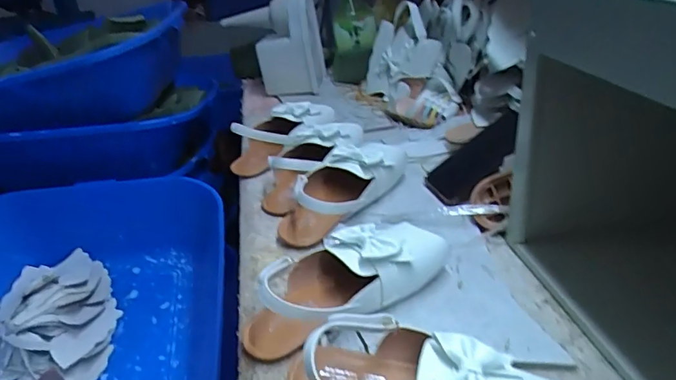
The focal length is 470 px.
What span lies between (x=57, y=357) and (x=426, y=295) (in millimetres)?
675

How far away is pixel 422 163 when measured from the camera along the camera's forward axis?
2.304ft

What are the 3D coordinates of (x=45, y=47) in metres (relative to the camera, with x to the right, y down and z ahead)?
(-0.626, -0.306, 1.009)

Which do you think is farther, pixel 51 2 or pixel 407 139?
pixel 51 2

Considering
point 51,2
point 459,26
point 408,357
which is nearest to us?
point 408,357

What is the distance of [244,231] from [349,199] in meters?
0.141

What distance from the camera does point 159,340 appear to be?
34.72 inches

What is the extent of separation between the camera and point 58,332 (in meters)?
0.816

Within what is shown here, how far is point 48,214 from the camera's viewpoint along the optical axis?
3.169ft

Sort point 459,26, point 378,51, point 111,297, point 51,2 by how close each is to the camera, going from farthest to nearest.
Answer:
point 51,2 > point 111,297 > point 378,51 > point 459,26

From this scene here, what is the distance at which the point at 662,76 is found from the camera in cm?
45.3

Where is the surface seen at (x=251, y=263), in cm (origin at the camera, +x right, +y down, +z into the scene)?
(-9.8, 8.4, 53.8)

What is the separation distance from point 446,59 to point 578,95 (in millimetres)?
408

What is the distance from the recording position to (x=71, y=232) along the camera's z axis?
3.234 feet

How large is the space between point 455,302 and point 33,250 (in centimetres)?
89.2

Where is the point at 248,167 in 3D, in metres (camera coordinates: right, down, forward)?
(-0.137, -0.035, 0.722)

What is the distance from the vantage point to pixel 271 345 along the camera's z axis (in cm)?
41.2

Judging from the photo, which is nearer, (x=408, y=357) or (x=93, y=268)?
(x=408, y=357)

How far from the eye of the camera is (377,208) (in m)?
0.597

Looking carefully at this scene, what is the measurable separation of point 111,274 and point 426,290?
770 millimetres

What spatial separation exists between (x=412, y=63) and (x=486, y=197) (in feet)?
1.183

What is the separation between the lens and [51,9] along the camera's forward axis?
2.363m

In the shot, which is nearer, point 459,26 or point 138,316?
point 459,26
